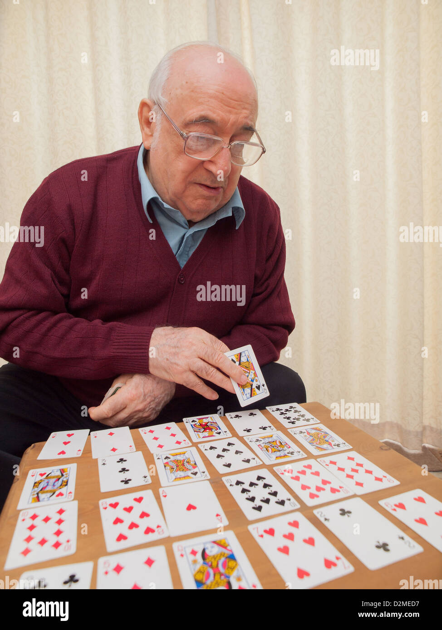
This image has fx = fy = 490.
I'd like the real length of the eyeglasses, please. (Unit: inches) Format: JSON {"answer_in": 6.0}
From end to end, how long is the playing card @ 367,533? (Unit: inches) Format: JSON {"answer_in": 3.6}
